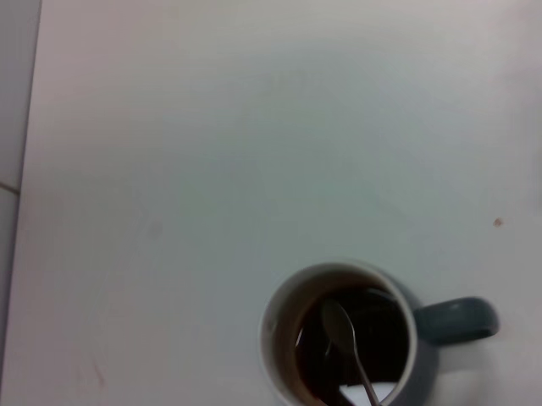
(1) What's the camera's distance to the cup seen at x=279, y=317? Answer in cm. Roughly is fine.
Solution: 29 cm
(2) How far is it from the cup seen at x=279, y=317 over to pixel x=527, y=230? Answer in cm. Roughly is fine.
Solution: 16 cm
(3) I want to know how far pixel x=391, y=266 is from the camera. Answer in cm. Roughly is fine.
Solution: 34 cm
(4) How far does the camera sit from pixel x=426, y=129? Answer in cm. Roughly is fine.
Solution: 37 cm
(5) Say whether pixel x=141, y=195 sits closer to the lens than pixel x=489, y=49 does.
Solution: No
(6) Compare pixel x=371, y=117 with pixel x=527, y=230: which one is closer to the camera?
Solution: Pixel x=527, y=230
